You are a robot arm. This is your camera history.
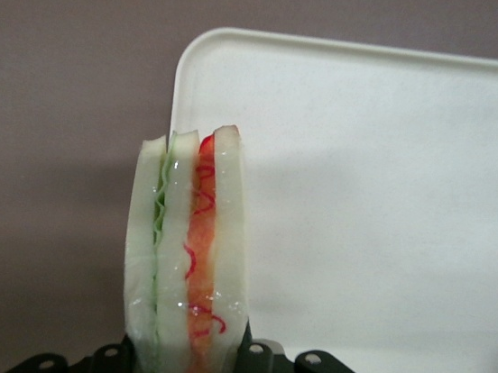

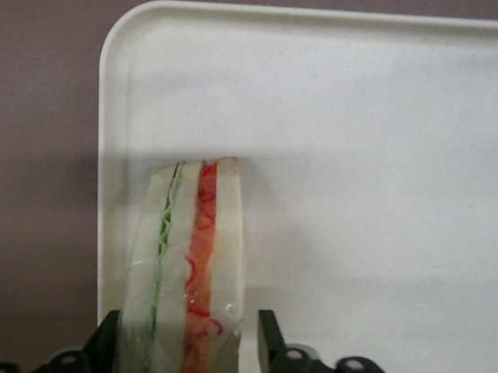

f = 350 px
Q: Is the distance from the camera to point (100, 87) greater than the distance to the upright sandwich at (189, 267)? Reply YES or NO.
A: YES
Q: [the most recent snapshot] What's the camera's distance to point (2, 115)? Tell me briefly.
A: Estimated at 19.9cm.
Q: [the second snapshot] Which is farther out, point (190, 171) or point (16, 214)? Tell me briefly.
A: Looks like point (16, 214).
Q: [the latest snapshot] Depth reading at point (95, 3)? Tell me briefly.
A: Roughly 18.5cm from the viewpoint.
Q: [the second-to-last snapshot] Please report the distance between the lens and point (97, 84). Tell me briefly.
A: Maybe 25.1cm.
